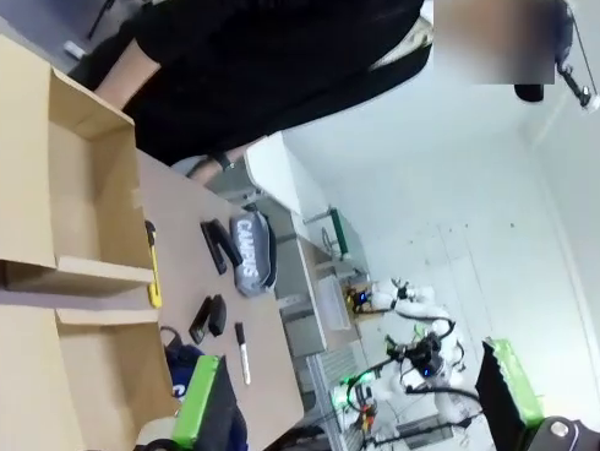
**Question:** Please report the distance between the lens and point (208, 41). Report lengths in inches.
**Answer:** 29.4 inches, roughly.

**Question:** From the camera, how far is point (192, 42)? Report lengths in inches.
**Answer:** It's roughly 26.7 inches from the lens.

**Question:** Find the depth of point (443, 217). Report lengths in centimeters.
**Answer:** Roughly 333.5 centimeters from the viewpoint.

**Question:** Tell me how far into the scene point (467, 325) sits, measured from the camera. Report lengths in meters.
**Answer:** 3.096 meters or so.

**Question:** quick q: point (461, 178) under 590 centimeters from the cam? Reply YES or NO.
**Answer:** YES

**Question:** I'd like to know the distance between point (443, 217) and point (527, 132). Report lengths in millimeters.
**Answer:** Estimated: 1076 millimeters.

